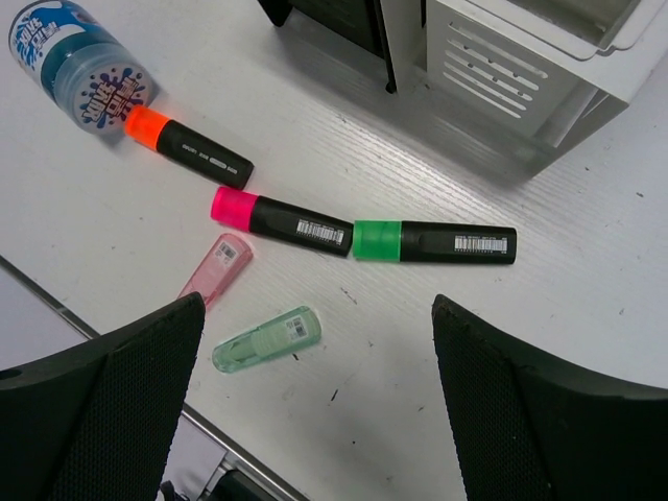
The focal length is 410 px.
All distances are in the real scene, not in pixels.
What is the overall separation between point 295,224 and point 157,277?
12.6 centimetres

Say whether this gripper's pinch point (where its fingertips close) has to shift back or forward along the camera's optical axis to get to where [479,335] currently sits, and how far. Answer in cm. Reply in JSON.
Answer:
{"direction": "back", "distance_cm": 4.5}

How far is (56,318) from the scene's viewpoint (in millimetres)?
342

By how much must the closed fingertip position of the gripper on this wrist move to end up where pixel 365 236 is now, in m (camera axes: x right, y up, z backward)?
(0.027, 0.030, -0.123)

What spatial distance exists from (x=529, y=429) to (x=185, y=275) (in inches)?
11.30

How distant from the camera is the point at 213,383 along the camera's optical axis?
313 mm

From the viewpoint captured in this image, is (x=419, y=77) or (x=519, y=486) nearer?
(x=519, y=486)

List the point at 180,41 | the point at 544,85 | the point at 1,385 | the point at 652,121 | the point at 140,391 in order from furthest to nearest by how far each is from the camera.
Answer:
the point at 180,41
the point at 652,121
the point at 544,85
the point at 140,391
the point at 1,385

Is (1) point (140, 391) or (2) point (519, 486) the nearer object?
(2) point (519, 486)

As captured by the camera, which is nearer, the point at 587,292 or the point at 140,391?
the point at 140,391

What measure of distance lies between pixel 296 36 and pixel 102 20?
0.559 feet

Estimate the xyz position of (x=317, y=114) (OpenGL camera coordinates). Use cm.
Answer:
(-1.2, 10.3, -29.5)

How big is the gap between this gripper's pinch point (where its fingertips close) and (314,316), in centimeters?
14.4

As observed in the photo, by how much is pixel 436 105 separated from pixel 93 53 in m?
0.237

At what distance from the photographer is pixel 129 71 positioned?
11.60 inches

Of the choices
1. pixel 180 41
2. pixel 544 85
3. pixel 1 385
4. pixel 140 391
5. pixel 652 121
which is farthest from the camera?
pixel 180 41

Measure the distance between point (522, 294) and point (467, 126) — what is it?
11.7 cm

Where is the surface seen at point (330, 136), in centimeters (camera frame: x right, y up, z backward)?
(-0.3, 8.6, -29.3)

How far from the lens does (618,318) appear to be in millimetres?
253

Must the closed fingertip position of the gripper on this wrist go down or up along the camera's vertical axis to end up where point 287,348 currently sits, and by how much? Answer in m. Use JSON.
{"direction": "down", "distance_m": 0.048}

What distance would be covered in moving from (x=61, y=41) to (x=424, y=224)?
0.891 feet

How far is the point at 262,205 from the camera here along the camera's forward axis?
0.288 metres

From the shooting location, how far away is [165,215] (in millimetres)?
321

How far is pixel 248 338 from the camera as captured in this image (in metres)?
0.295

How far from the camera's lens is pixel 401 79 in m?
0.265

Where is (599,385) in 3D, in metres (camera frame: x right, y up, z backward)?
(0.046, -0.022, -0.070)

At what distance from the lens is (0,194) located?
356 mm
